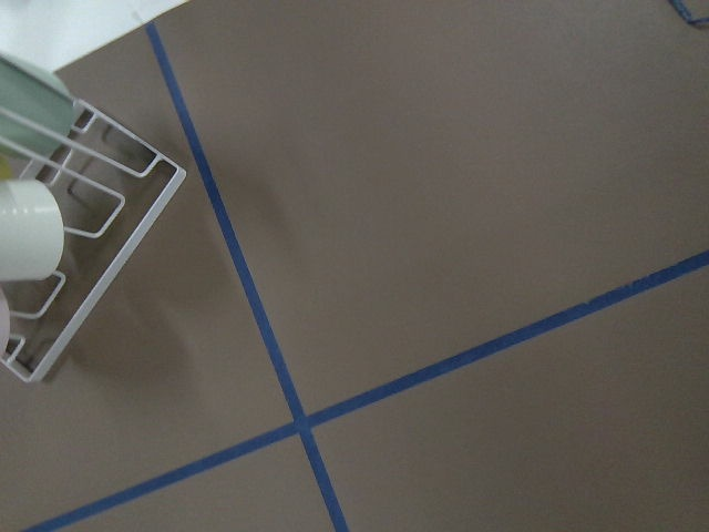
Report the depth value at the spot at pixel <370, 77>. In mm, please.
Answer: About 436 mm
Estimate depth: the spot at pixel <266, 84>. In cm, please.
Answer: About 45.3 cm
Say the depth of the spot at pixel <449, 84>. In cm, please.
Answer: About 42.2 cm
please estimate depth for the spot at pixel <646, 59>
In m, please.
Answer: About 0.397 m
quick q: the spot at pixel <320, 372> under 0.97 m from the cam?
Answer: Yes
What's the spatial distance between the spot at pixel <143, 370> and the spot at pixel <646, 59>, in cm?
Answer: About 47.5 cm
